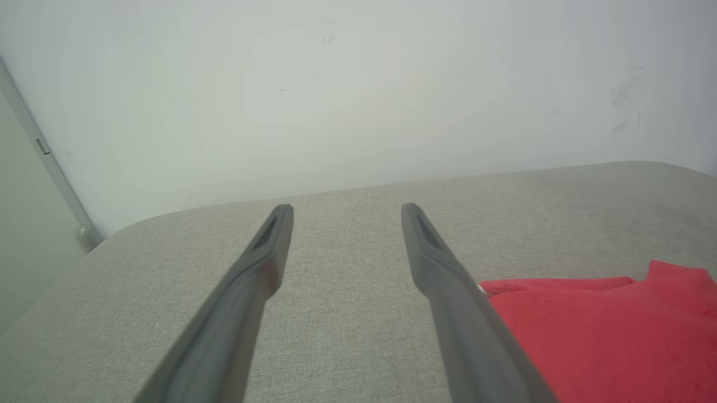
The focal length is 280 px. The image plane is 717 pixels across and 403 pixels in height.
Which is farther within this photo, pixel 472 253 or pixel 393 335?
pixel 472 253

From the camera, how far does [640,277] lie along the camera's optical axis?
0.850ft

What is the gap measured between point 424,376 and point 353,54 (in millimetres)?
565

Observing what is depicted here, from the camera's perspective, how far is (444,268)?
74 millimetres

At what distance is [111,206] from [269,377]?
74.6cm

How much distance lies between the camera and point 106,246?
40.2cm

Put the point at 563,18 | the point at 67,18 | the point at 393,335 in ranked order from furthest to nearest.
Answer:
the point at 563,18 → the point at 67,18 → the point at 393,335

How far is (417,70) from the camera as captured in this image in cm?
59.2

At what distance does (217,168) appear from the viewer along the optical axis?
0.65 meters

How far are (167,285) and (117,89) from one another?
50.4 cm

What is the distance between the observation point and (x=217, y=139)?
619 mm

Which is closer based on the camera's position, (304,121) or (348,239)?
(348,239)

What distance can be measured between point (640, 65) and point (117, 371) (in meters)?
1.09

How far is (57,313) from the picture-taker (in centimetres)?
28.0

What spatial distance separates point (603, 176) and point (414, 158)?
36.6 centimetres

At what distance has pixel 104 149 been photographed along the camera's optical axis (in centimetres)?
60.7

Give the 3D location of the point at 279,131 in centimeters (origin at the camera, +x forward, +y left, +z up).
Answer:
(62.1, 18.0, 13.9)

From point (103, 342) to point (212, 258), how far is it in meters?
0.12

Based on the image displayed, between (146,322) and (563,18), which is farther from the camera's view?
(563,18)

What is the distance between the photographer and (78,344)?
0.24 meters

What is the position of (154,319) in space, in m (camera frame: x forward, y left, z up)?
(0.258, 0.199, -0.125)

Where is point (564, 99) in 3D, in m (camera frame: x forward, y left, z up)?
(0.651, -0.503, 0.228)

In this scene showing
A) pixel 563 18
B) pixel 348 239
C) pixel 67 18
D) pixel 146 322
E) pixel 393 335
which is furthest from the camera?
pixel 563 18
